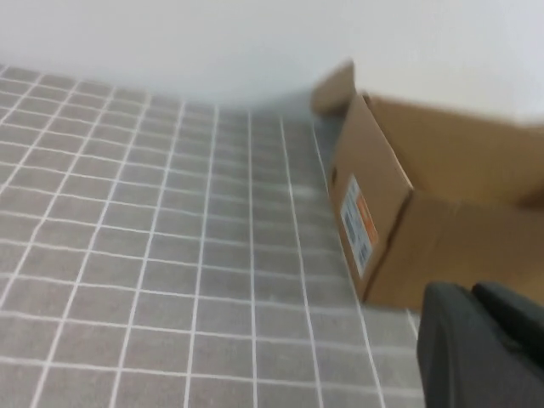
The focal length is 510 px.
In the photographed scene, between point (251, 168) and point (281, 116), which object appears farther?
point (281, 116)

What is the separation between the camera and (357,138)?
0.534 m

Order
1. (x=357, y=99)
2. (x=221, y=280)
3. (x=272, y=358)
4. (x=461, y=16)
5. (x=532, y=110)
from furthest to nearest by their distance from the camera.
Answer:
(x=532, y=110), (x=461, y=16), (x=357, y=99), (x=221, y=280), (x=272, y=358)

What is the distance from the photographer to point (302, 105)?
760mm

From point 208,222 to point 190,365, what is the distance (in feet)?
0.569

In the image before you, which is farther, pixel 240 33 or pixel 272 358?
pixel 240 33

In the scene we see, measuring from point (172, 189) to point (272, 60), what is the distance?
0.894 ft

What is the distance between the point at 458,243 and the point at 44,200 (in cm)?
37.7

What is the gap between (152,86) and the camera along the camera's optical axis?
0.737 meters

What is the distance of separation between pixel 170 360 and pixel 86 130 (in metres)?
0.348

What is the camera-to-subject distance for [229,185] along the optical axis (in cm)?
58.1

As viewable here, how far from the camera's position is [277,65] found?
28.51 inches

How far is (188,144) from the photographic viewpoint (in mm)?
638

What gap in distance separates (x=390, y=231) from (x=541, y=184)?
329 millimetres

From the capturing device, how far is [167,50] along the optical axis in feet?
2.324

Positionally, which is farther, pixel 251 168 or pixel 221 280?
pixel 251 168

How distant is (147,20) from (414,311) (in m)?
0.501

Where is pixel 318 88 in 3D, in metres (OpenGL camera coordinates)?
(0.071, 0.182, -0.742)

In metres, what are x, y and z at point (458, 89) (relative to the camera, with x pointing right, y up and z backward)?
(0.278, 0.185, -0.763)

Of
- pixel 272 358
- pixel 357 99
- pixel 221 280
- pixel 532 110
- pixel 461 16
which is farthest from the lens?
pixel 532 110

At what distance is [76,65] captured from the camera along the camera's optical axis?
0.717 meters

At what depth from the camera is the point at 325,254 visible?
0.513m

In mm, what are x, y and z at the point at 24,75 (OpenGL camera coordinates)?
(-329, 189, -701)
